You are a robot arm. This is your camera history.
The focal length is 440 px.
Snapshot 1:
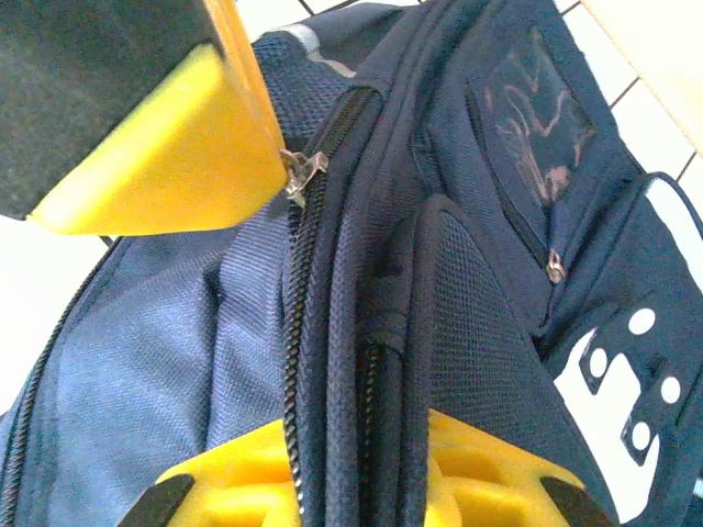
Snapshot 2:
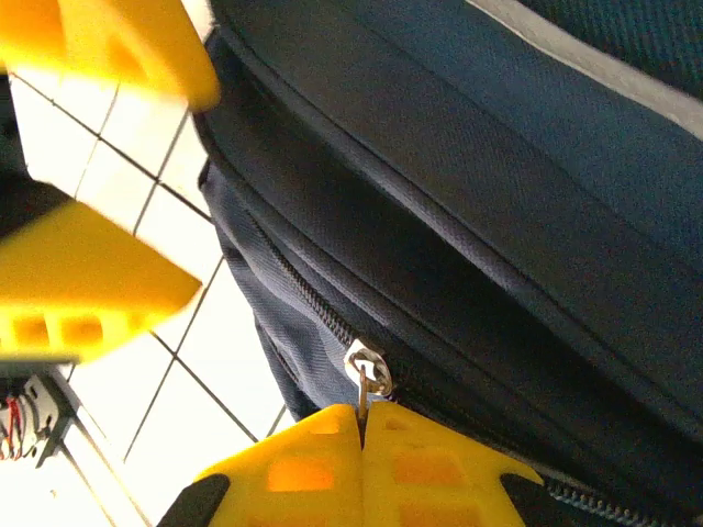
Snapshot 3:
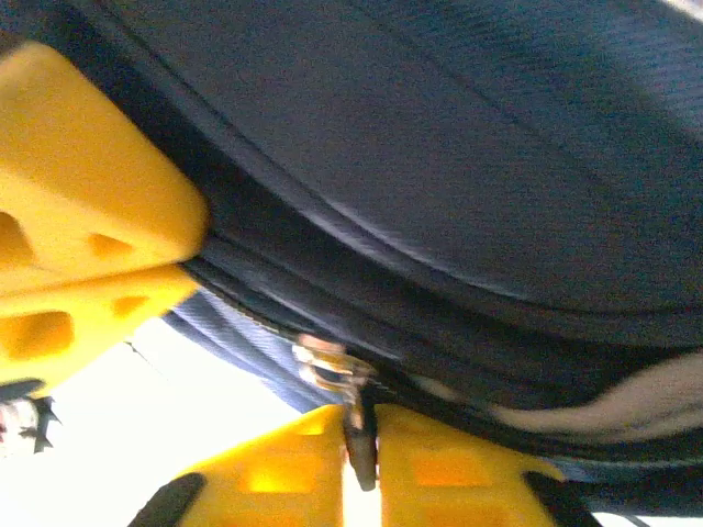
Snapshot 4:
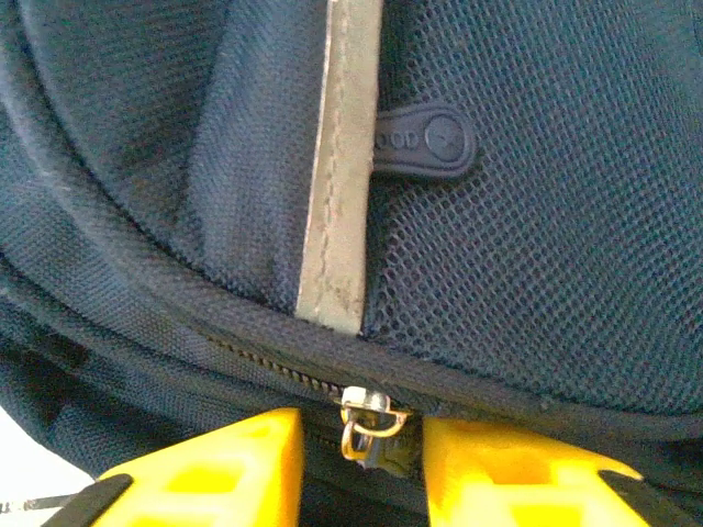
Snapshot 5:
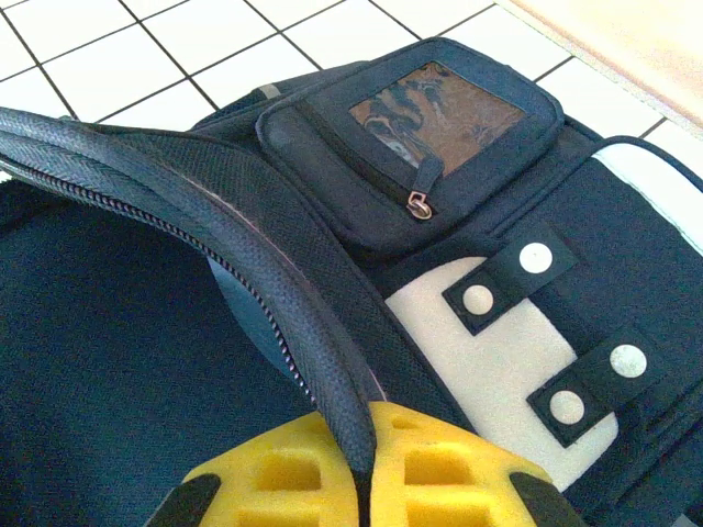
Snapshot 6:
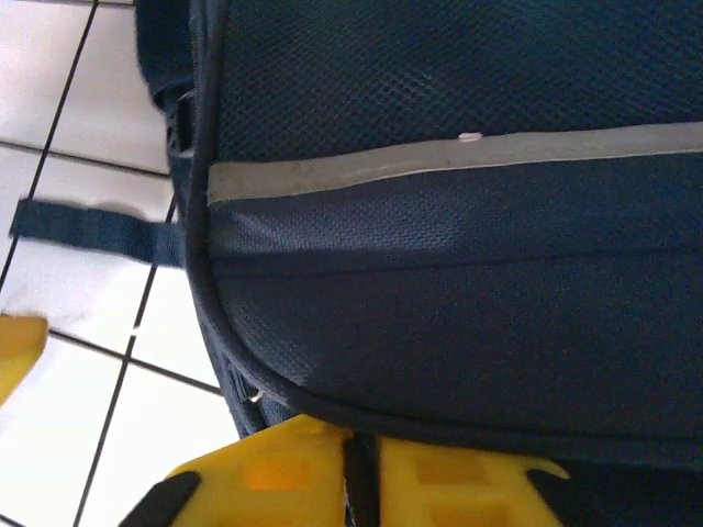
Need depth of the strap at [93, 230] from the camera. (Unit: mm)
244 mm
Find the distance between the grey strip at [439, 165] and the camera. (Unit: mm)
84 mm
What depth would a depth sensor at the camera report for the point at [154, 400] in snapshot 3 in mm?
271 mm
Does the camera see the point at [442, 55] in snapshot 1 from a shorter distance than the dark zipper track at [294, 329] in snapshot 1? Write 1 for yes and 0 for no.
0
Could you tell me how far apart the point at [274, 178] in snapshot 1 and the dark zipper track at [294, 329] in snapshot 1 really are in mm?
28 mm
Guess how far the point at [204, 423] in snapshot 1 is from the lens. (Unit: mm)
107 mm
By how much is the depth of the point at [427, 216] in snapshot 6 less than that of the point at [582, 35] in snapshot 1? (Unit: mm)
348 mm
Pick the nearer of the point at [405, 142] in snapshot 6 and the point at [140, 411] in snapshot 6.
the point at [405, 142] in snapshot 6
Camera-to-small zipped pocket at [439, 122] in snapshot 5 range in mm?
277 mm
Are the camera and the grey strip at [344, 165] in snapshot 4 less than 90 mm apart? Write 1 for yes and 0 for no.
1
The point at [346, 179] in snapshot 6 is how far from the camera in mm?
88 mm
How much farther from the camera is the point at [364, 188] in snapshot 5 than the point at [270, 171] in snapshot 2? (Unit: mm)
125 mm
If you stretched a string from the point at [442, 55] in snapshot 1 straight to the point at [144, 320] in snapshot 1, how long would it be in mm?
133 mm
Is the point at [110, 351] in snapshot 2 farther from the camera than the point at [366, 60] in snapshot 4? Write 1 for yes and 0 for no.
1
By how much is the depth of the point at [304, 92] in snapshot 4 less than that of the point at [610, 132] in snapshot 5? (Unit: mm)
298 mm
